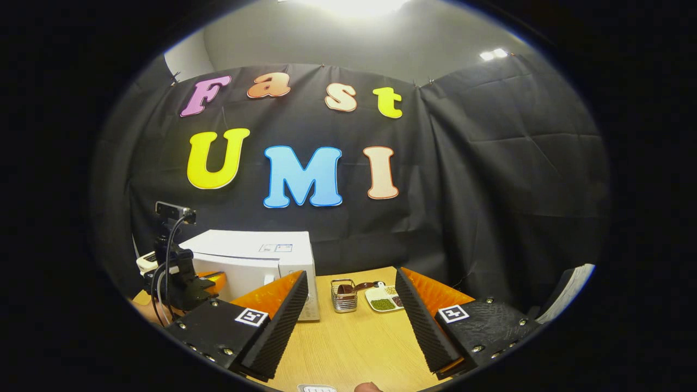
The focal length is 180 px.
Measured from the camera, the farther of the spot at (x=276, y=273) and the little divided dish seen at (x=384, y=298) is the little divided dish seen at (x=384, y=298).
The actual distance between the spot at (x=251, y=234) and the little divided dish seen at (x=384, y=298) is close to 514 mm.
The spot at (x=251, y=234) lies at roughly 530 mm from the camera.
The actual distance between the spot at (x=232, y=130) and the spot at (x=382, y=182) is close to 784 mm.
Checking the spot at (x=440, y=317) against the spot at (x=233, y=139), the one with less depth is the spot at (x=440, y=317).
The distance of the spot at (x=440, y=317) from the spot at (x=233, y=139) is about 878 mm.
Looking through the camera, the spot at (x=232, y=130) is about 610 mm away.
